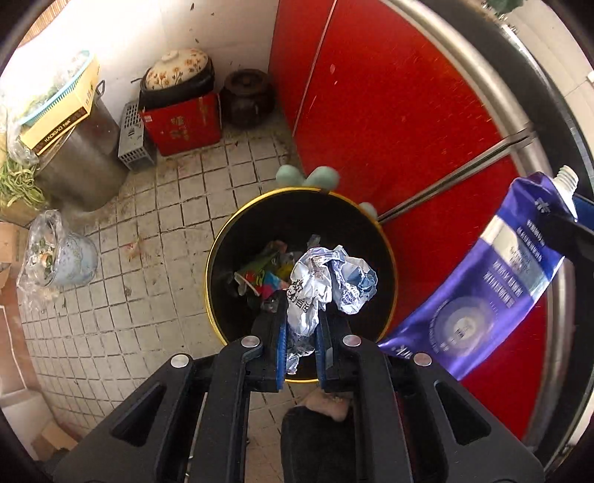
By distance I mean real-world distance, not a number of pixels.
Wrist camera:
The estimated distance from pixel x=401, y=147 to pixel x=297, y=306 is 0.272 metres.
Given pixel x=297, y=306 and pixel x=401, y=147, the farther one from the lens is pixel x=401, y=147.
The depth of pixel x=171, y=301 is 0.645 metres.
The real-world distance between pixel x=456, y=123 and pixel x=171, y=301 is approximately 0.820 metres.
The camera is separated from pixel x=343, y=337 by 0.078 metres.
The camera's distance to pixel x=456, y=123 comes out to 0.170 metres.
